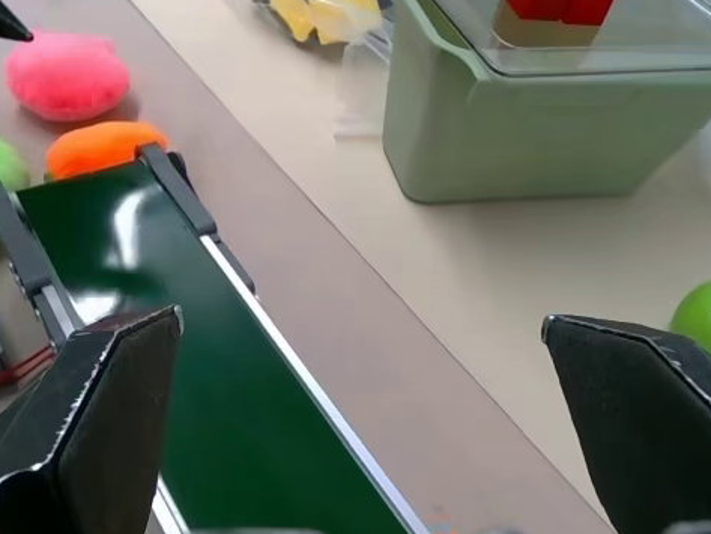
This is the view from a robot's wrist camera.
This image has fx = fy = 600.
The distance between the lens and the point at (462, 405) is 0.380 metres.
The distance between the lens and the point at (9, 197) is 0.333 metres.
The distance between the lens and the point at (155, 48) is 0.592 metres.
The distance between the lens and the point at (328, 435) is 0.275 metres.
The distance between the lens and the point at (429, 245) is 0.474 metres.
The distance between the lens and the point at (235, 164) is 0.496 metres.
